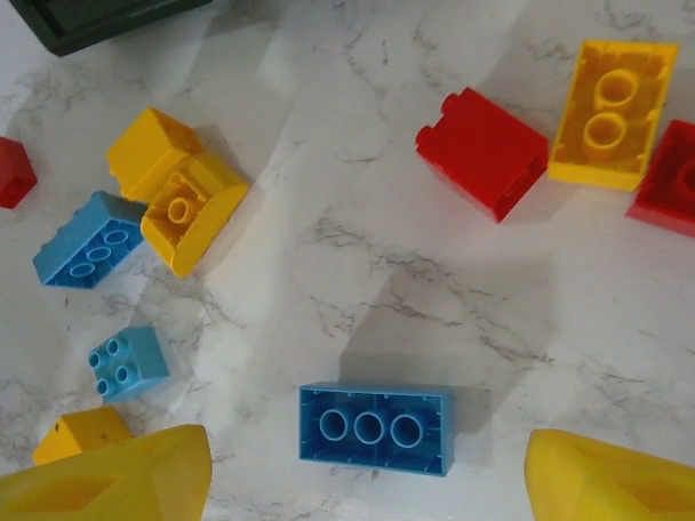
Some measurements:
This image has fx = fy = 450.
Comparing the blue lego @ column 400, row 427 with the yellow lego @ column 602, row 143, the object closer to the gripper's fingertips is the blue lego.
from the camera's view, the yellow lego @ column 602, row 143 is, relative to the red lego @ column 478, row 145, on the right.
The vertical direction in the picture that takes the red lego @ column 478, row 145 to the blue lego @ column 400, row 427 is down.
